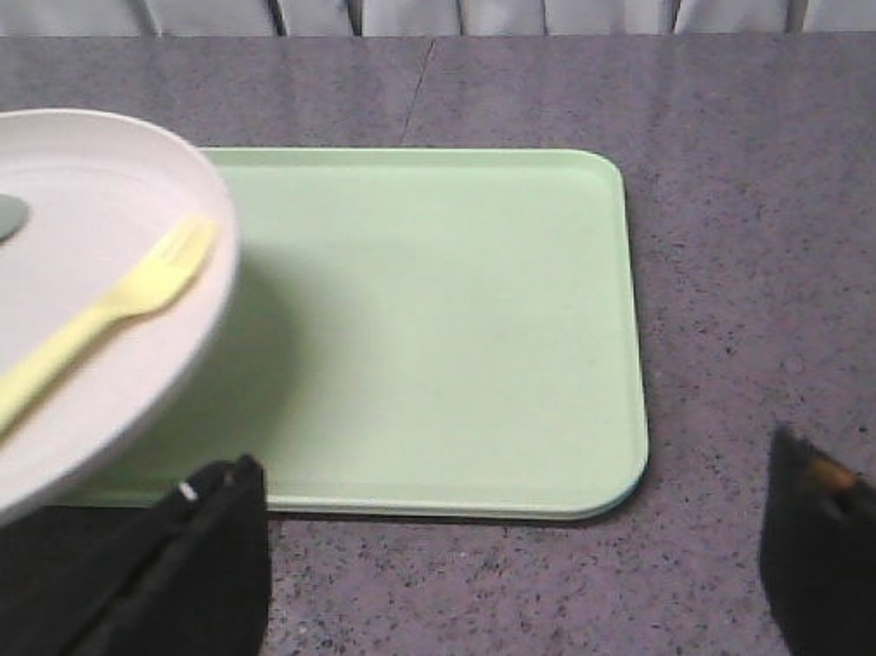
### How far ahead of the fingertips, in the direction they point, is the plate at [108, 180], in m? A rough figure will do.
Close to 0.30 meters.

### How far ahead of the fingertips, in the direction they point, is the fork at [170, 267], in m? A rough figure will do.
Close to 0.24 meters.

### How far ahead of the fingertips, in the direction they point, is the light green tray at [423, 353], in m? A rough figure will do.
Close to 0.26 meters.

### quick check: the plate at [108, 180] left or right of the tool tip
I'm going with left.

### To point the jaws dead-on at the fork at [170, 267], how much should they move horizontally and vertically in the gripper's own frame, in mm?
Go 139 millimeters left and 48 millimeters down.

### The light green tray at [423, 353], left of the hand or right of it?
Looks like left.

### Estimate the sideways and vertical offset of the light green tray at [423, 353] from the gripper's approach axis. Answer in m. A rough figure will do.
Move 0.04 meters left and 0.10 meters down.

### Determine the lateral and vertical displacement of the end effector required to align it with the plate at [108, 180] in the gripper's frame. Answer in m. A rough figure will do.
It's 0.19 meters left and 0.03 meters down.

